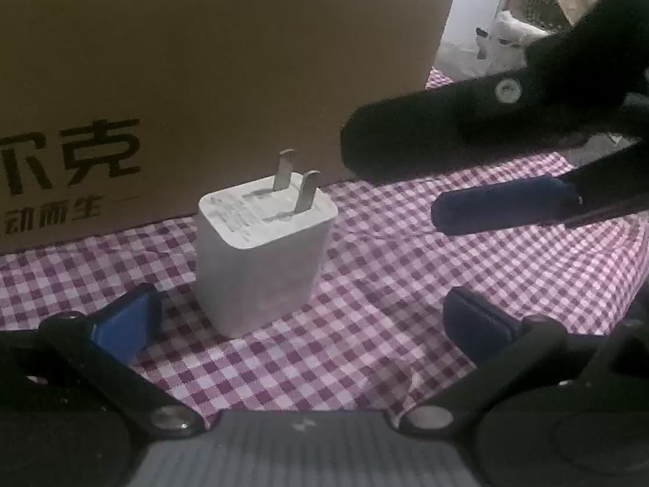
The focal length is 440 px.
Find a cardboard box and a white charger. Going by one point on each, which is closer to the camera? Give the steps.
Cardboard box: pixel (147, 71), depth ≈ 15.2 cm
White charger: pixel (261, 252), depth ≈ 13.2 cm
Compare the depths: 13.2 < 15.2
Answer: white charger
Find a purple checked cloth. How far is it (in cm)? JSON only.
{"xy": [374, 316], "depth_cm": 17.6}
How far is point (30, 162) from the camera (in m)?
0.143
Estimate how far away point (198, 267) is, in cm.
14.9
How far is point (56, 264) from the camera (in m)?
0.160
